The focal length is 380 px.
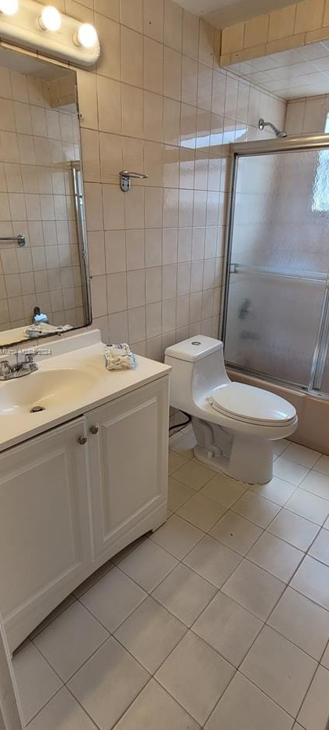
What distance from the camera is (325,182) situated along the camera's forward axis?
1.98m

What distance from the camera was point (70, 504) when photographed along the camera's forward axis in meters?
1.26

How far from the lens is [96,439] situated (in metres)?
1.29

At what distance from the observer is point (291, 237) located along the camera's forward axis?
220 cm

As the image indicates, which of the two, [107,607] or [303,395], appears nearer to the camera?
[107,607]

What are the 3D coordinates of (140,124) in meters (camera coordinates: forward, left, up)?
(1.61, 0.10, 1.05)

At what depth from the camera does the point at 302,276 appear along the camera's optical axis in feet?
7.18

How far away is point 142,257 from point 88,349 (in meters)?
0.53

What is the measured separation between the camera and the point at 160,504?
170 centimetres

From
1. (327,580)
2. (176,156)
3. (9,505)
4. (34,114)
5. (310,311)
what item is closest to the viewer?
(9,505)

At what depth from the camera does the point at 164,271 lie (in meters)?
1.97

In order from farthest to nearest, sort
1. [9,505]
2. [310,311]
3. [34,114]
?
1. [310,311]
2. [34,114]
3. [9,505]

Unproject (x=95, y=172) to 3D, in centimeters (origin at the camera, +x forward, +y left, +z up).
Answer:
(150, 27, 77)

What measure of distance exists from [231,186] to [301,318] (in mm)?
911

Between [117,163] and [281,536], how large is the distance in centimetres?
177

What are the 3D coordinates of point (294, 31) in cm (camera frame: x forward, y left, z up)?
(160, -57, 147)

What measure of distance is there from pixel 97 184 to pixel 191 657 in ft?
5.70

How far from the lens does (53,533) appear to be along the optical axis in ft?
4.08

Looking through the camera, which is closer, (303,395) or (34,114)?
(34,114)

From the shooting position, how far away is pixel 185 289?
85.1 inches

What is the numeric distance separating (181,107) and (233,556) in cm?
206

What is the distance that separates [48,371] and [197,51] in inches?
65.8
